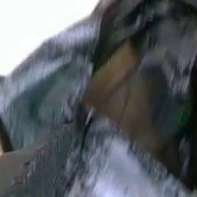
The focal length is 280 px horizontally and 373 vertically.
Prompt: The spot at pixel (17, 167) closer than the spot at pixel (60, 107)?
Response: Yes.

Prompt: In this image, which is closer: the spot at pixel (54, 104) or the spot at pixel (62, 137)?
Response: The spot at pixel (62, 137) is nearer the lens.

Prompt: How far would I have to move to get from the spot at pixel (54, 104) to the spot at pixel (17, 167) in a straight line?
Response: 7.2 cm

